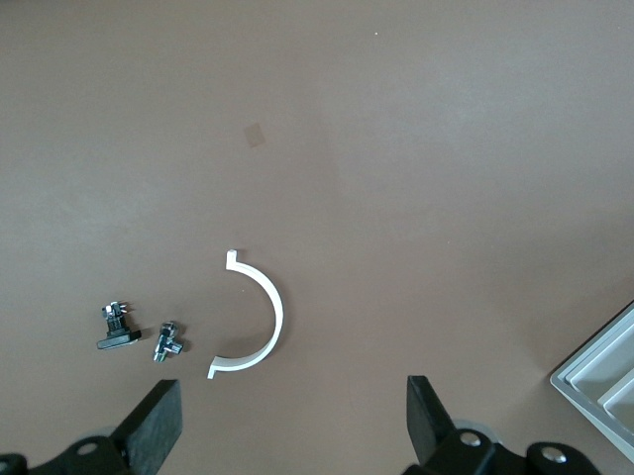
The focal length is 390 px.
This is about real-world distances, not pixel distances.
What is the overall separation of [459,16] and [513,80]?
11.3cm

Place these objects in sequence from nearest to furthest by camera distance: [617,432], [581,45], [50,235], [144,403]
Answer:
[144,403] < [617,432] < [581,45] < [50,235]

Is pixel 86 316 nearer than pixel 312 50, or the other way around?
pixel 312 50

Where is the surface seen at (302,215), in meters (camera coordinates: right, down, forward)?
(-0.025, -0.038, 0.550)

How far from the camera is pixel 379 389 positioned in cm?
58.2

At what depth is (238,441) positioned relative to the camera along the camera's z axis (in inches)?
23.63

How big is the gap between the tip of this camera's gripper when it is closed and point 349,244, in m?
0.397

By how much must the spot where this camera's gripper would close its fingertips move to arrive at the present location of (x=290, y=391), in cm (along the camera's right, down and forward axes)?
(-3.5, 16.7, 42.2)

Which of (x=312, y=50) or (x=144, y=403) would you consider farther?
(x=312, y=50)

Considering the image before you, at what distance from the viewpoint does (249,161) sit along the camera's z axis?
1.780 ft

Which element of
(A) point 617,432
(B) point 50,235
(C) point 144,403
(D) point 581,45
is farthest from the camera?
(B) point 50,235

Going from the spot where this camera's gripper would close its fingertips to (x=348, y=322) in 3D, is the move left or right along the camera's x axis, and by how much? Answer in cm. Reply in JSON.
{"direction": "right", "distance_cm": 5.2}

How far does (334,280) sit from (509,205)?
0.888ft

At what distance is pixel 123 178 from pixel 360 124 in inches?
13.68

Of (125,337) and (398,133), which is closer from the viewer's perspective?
(398,133)

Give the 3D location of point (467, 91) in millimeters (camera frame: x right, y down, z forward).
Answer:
(201, -206, 521)

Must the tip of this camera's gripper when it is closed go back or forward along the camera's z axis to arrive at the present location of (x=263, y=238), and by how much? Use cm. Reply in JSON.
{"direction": "forward", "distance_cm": 39.2}

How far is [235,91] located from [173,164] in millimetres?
135

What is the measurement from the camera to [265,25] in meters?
0.518

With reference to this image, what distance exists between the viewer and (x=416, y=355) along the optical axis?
0.573 m

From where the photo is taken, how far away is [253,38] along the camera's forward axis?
1.707 ft

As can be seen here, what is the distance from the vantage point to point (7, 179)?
0.556m

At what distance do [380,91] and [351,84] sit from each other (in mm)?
42

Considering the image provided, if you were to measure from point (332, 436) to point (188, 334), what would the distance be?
272mm

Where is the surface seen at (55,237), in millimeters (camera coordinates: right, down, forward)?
(-392, -6, 566)

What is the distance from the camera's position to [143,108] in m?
0.537

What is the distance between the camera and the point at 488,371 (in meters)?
0.573
